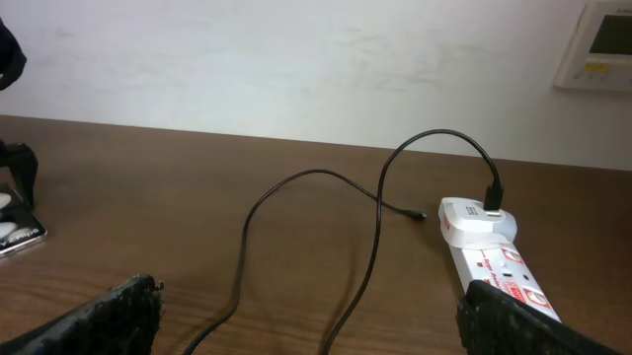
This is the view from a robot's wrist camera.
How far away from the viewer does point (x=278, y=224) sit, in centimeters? 40.4 centimeters
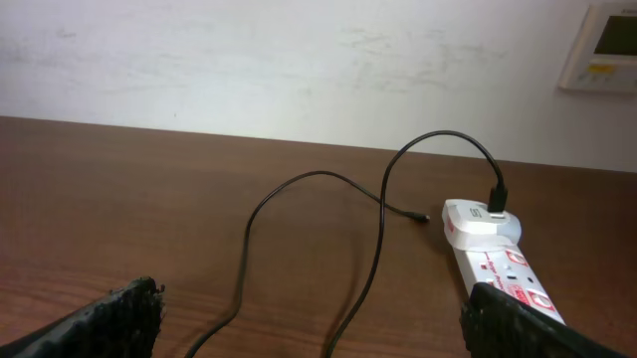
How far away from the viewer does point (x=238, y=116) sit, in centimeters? 62.6 centimeters
